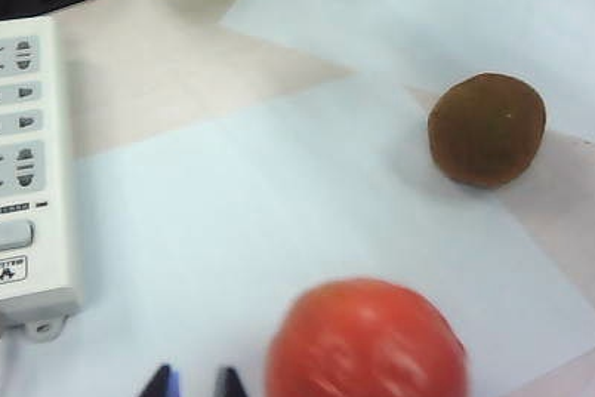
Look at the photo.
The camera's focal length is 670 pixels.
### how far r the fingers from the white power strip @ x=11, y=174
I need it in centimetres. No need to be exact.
27

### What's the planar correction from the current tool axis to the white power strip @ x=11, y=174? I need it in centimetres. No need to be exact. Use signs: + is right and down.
-12, 11

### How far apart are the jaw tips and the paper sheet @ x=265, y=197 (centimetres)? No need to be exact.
28

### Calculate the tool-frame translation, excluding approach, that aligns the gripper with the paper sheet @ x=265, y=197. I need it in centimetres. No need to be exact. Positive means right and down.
1, 15

